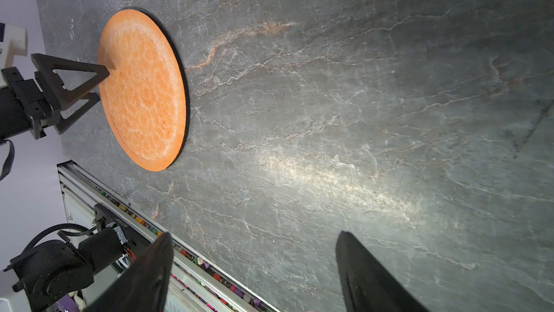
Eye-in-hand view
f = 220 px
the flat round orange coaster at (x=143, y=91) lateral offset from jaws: 0.156 m to the left
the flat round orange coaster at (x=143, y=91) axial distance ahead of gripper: 0.230 m
